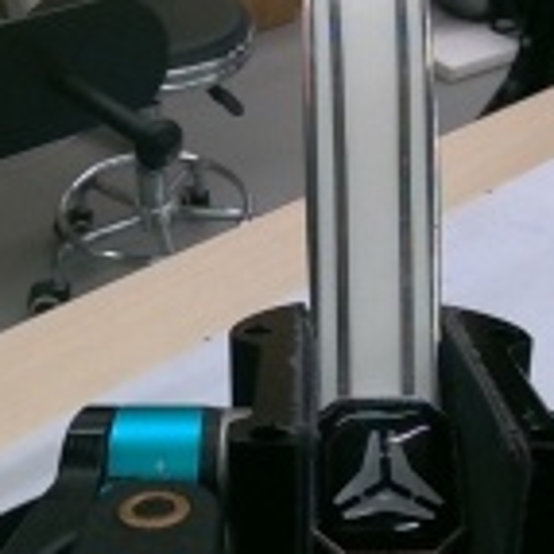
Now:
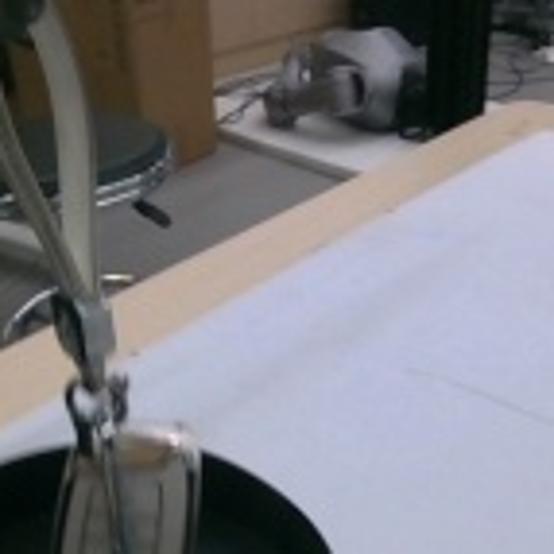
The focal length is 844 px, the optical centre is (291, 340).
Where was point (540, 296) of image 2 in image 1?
out of view
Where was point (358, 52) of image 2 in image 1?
out of view
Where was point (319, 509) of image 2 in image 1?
out of view
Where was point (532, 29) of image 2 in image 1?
out of view
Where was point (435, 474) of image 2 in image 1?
hidden
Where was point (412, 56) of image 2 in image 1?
out of view
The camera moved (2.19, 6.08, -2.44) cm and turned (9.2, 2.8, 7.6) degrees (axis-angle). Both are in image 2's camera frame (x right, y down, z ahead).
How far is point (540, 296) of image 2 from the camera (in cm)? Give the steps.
In image 1: out of view, so can't triangulate
Depth by eye ≈ 43.1 cm
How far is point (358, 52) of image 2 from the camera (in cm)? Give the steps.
In image 1: out of view, so can't triangulate
Depth by eye ≈ 235.4 cm
